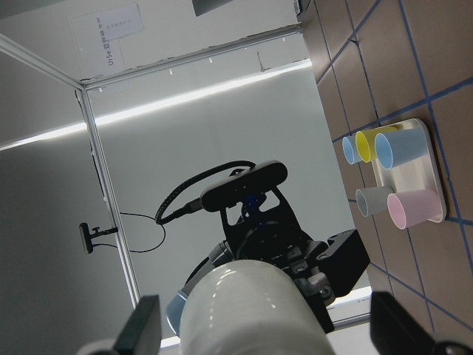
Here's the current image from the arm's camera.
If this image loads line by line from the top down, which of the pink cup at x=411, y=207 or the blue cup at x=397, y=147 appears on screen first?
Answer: the blue cup
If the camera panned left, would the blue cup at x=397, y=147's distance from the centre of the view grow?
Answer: yes
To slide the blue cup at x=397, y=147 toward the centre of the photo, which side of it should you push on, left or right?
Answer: right
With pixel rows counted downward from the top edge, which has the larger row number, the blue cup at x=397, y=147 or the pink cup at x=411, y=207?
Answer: the pink cup
